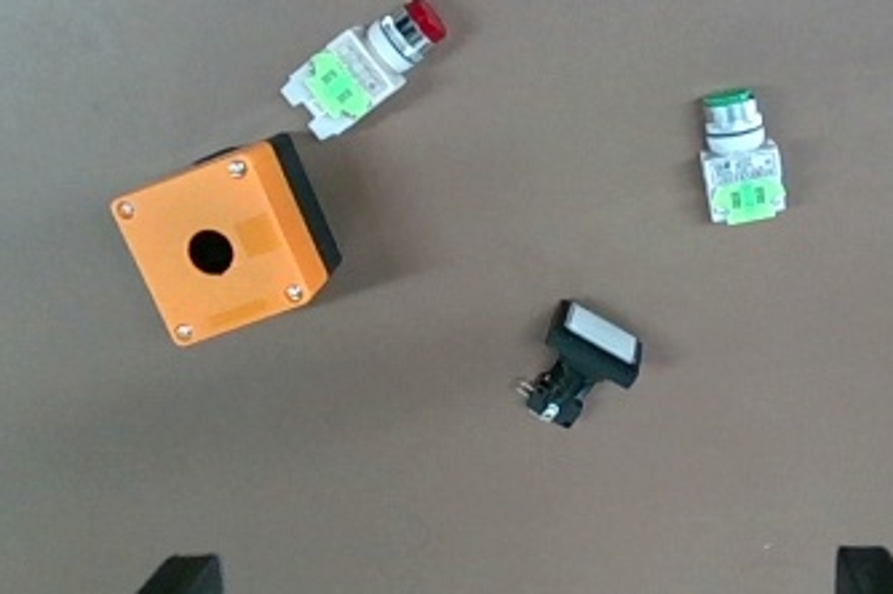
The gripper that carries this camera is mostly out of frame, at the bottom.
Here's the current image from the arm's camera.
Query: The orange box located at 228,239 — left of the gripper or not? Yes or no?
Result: Yes
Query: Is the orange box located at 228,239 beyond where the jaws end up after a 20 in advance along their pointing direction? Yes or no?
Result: No
